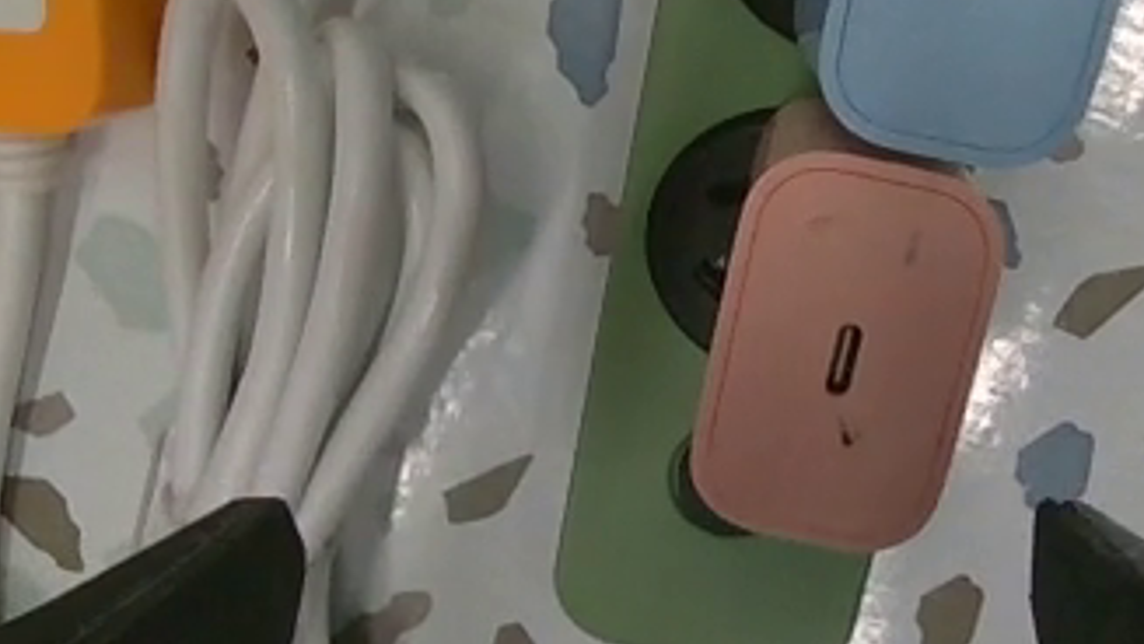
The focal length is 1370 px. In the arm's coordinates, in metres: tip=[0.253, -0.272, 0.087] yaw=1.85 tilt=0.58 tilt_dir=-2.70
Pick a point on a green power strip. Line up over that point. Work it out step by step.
Green power strip: at (655, 582)
Going straight down, the gripper lands at: (706, 389)
Error right in the image ≈ -0.008 m
Error up in the image ≈ -0.030 m
Image right, in the arm's axes = (cos(yaw), sin(yaw)) = (cos(1.85), sin(1.85)) = (-0.276, 0.961)
Image up, in the arm's axes = (-sin(yaw), cos(yaw)) = (-0.961, -0.276)
Move = error right × image right + error up × image up = -0.008 × (-0.276, 0.961) + (-0.030) × (-0.961, -0.276) = (0.031, 0.001) m
Goal = tip + move = (0.253, -0.272) + (0.031, 0.001) = (0.284, -0.271) m
Length of the move = √(0.031² + 0.001²) = 0.031 m
Already lined up (within 0.02 m)? 0.031 ≥ 0.02, so no
